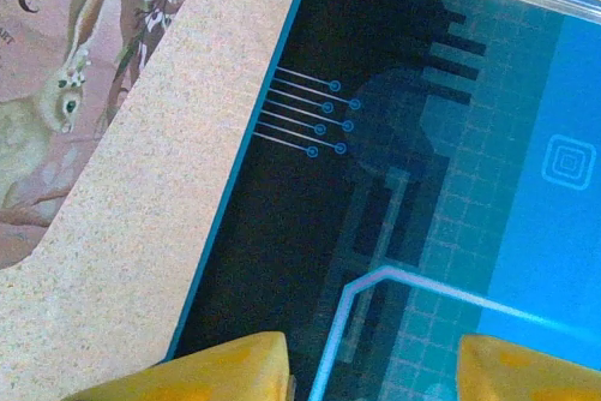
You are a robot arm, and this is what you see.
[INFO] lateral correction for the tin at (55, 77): Left
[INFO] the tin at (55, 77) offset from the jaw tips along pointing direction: 8.2 cm
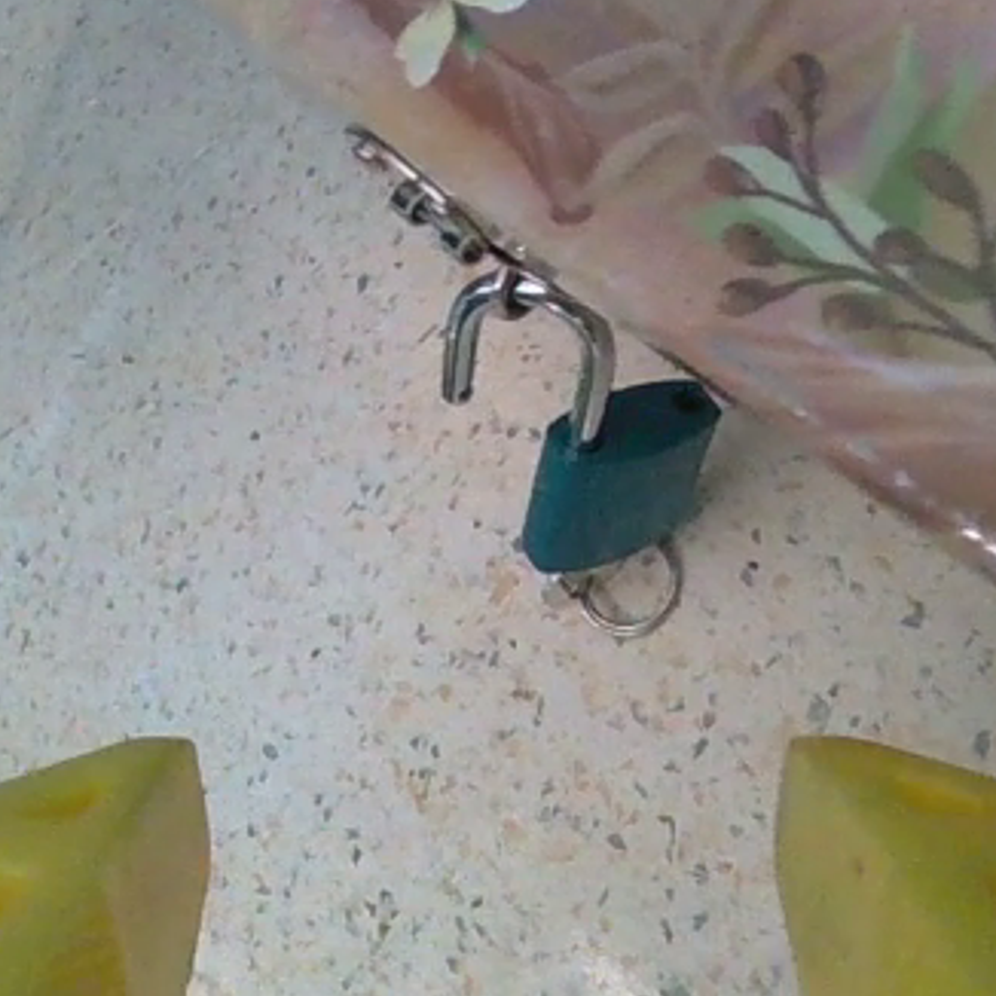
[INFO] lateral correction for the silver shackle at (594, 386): Right
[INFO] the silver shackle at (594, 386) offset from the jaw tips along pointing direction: 6.7 cm
